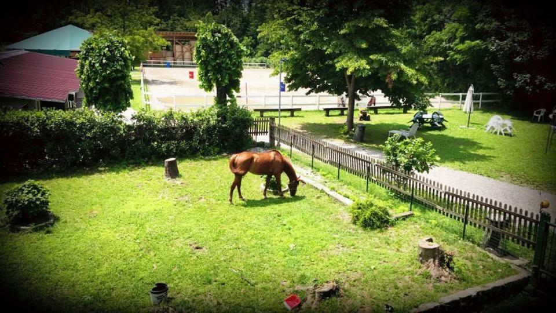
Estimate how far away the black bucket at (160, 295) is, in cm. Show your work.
Edge pixels: (158, 282), (158, 304)
Physical size ≈ 35.9 cm
Apparent size = 304 - 282 = 22 px
Focal length ≈ 370 px
Depth = focal length * physical size / apparent size = 370 * 35.9 / 22 = 603.8 cm
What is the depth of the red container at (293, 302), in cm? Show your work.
Edge pixels: (286, 307), (298, 296)
Physical size ≈ 26.9 cm
Apparent size = sqrt((298 - 286)^2 + (307 - 296)^2) = 16 px
Depth = focal length * physical size / apparent size = 370 * 26.9 / 16 = 622.1 cm
